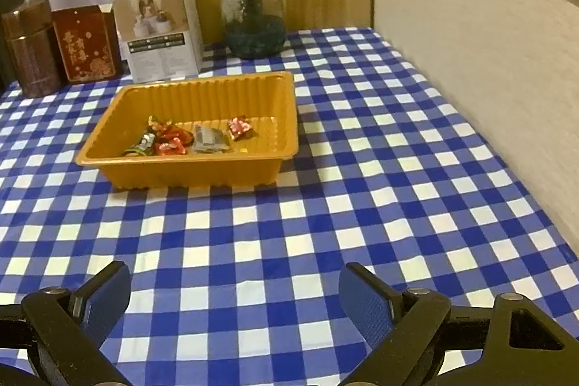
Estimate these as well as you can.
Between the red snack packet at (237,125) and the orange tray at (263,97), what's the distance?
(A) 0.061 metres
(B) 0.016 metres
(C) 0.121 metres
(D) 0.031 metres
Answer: (A)
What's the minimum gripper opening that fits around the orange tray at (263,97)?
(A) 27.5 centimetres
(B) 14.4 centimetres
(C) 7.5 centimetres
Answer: (A)
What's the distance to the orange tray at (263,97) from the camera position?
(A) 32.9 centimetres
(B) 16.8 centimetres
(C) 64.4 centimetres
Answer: (C)
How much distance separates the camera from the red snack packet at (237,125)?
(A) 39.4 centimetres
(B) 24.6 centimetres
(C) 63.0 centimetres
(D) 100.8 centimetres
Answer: (C)
